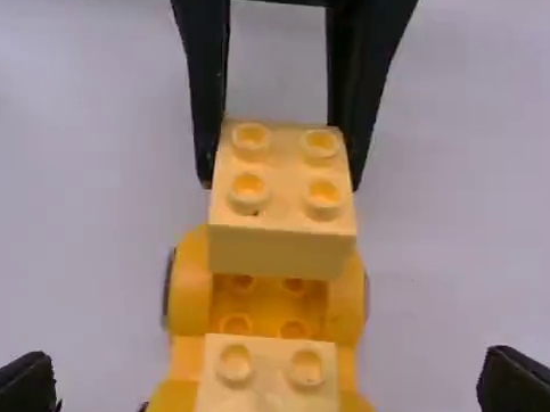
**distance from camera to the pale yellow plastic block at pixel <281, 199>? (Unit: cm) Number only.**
10.1

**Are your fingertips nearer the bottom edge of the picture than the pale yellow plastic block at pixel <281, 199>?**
yes

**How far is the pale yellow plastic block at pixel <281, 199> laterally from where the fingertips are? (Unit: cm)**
0.3 right

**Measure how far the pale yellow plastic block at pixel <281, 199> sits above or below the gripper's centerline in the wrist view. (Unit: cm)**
3.1 up

